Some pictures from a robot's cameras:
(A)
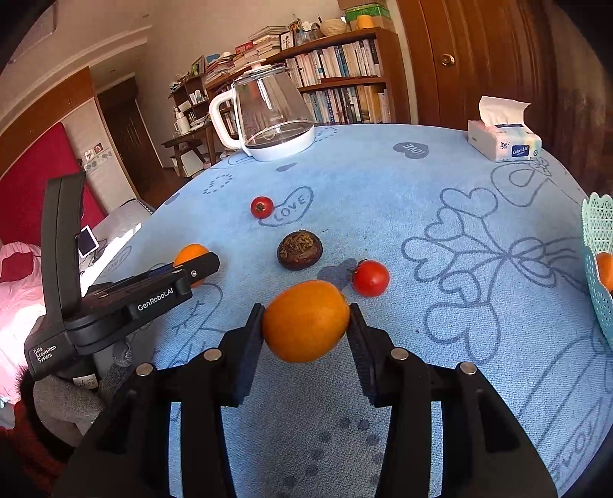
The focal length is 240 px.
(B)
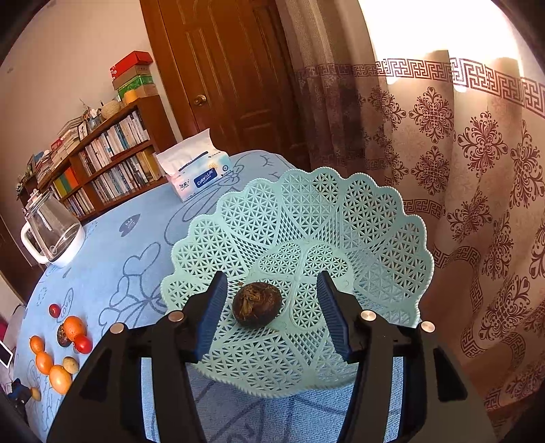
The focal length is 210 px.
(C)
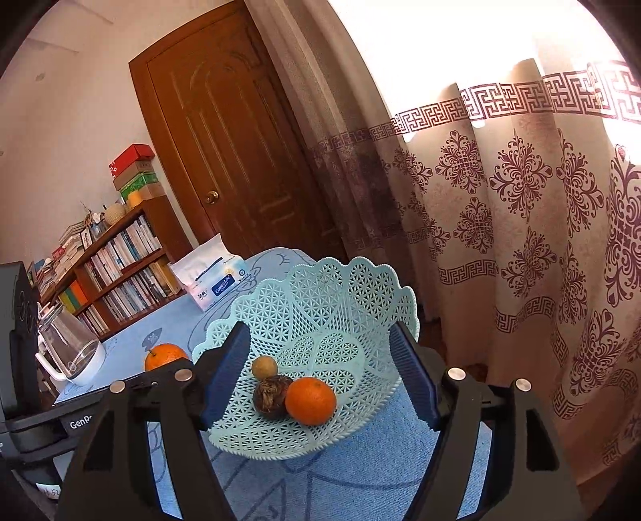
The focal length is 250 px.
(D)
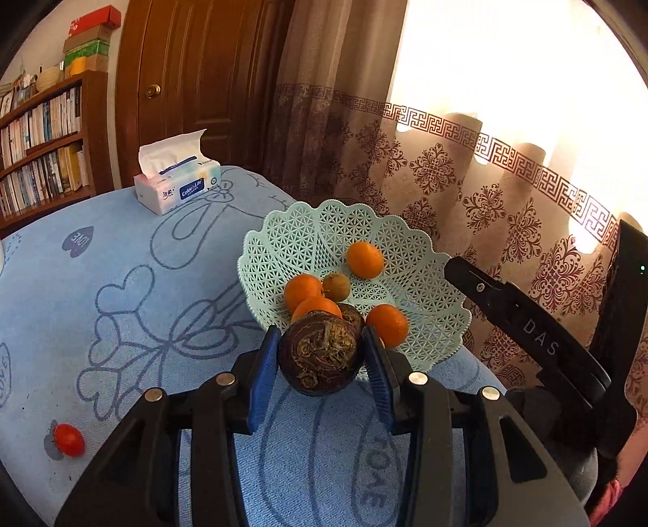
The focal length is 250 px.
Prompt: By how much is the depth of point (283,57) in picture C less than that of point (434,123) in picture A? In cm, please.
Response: 30.0cm

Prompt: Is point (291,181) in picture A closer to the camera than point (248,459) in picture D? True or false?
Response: false

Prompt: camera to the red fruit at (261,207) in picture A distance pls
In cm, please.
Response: approximately 27.9cm

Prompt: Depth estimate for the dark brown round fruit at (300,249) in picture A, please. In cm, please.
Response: approximately 20.5cm

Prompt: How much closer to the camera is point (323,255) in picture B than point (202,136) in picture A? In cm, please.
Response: 161.6cm

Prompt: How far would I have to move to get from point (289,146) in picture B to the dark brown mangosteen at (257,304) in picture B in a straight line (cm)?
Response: approximately 124.3cm

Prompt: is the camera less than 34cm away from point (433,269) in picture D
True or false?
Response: true

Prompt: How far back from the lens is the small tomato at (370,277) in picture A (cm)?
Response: approximately 16.3cm

